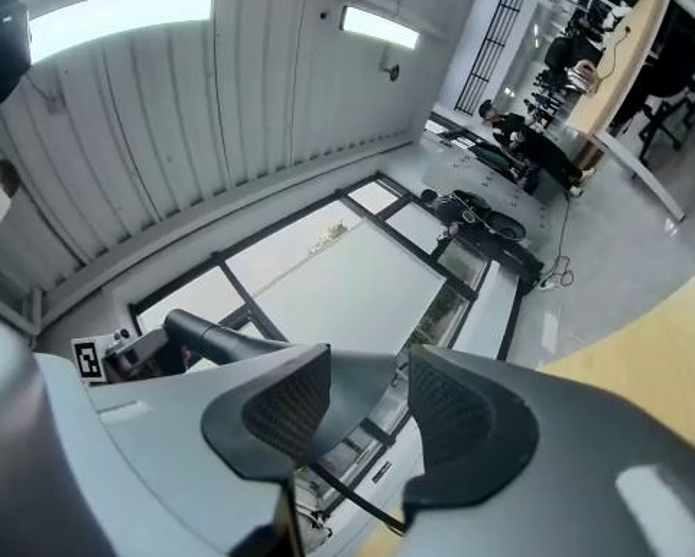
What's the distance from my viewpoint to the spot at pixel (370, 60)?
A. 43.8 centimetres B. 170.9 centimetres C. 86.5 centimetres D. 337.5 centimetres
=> B. 170.9 centimetres
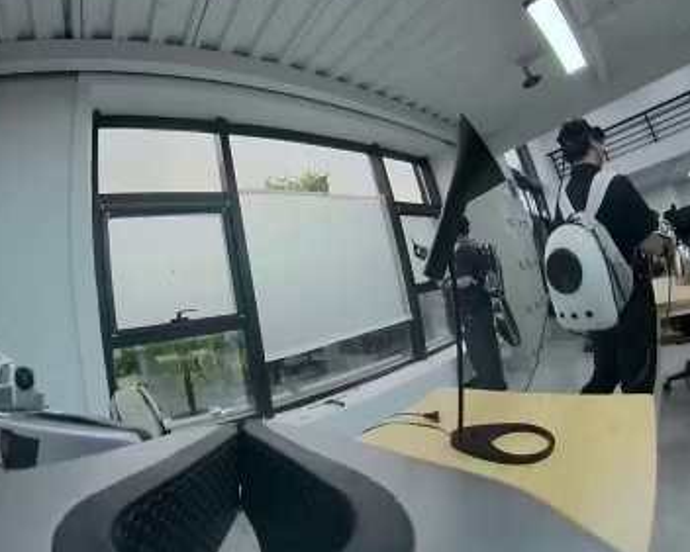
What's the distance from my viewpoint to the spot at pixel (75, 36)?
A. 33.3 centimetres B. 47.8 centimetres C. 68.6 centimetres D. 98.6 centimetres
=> D. 98.6 centimetres
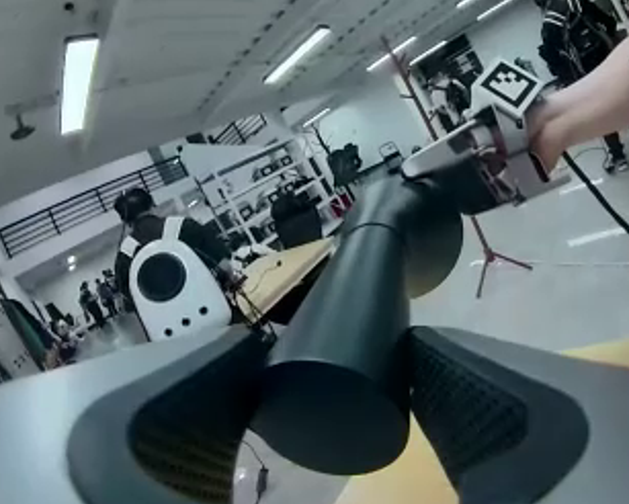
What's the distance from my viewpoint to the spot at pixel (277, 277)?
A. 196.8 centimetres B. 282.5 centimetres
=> A. 196.8 centimetres
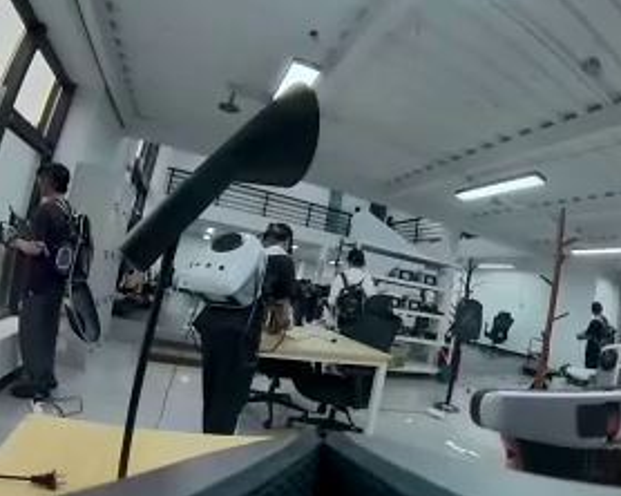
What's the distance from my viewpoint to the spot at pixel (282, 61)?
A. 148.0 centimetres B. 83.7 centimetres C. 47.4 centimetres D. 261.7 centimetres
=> D. 261.7 centimetres
